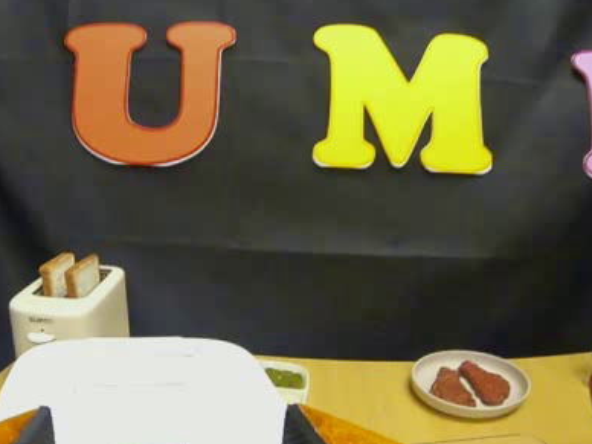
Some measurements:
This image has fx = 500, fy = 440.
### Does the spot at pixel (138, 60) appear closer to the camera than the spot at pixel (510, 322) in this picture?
Yes.

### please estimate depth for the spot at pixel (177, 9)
78.9 centimetres.

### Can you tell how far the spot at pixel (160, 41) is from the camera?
79.7 centimetres.

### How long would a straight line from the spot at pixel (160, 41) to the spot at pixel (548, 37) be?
77.2 centimetres.

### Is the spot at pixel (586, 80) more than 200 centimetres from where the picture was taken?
No.

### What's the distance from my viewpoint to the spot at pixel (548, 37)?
83.1 centimetres.

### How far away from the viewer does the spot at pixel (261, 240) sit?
86.9 centimetres.

